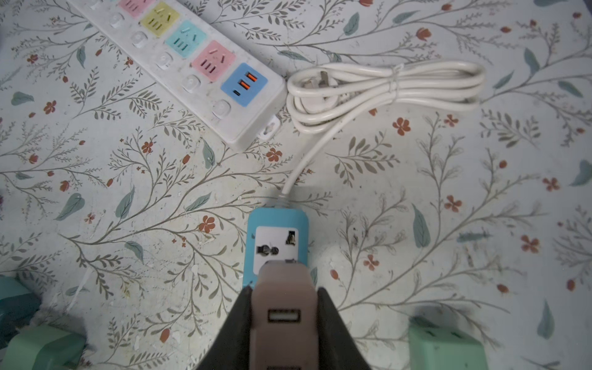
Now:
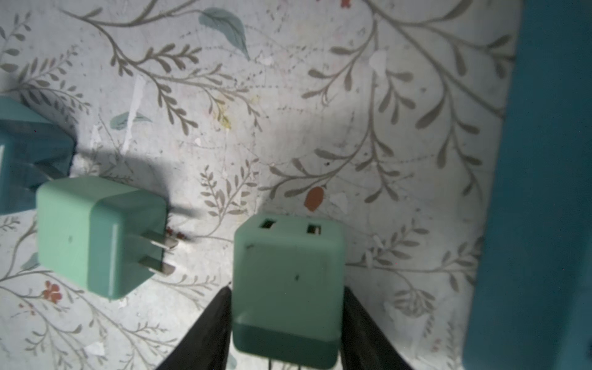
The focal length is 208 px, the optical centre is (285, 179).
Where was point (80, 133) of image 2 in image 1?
[45, 297]
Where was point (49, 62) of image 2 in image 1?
[42, 257]
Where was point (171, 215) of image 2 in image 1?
[86, 349]
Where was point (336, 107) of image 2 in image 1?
[177, 288]
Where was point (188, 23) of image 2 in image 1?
[119, 246]
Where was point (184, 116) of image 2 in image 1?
[107, 289]
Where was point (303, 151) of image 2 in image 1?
[162, 309]
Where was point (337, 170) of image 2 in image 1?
[176, 319]
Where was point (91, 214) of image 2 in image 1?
[38, 354]
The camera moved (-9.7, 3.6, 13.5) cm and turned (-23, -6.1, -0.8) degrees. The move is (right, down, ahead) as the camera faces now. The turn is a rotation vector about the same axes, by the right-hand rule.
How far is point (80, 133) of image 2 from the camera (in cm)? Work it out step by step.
Match in image 1: (45, 297)
Lens distortion: small, but non-square pixels can throw off triangulation
Depth ≈ 11.0 cm
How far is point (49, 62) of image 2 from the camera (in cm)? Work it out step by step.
Match in image 1: (42, 257)
Lens distortion: small, but non-square pixels can throw off triangulation
Depth ≈ 10.8 cm
